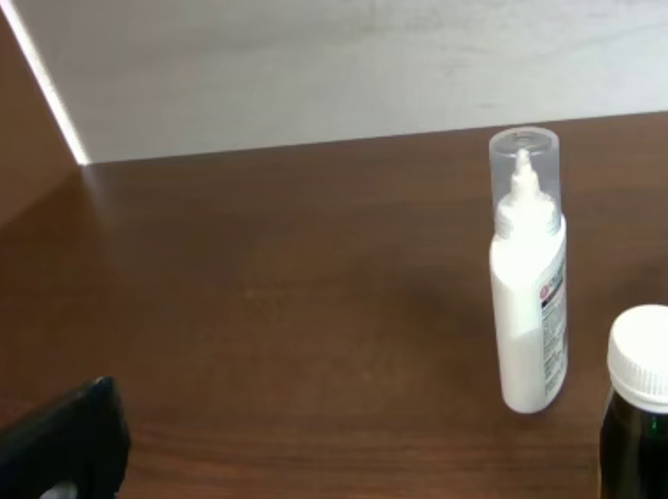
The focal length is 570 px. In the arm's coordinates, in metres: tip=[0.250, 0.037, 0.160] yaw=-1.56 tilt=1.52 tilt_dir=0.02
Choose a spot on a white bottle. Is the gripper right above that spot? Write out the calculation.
White bottle: at (528, 244)
Spot straight below the gripper: below the image
Offset right in the image ≈ 0.044 m
Offset up in the image ≈ 0.140 m
Image right, in the arm's axes = (cos(yaw), sin(yaw)) = (cos(-1.56), sin(-1.56)) = (0.011, -1.000)
Image up, in the arm's axes = (-sin(yaw), cos(yaw)) = (1.000, 0.011)
Move = offset right * image right + offset up * image up = 0.044 * (0.011, -1.000) + 0.140 * (1.000, 0.011) = (0.140, -0.042) m
New position = tip + move = (0.250, 0.037) + (0.140, -0.042) = (0.390, -0.005) m
Length of the move = sqrt(0.140^2 + (-0.042)^2) = 0.146 m
Lined up (within 0.02 m)? 0.146 >= 0.02, so no
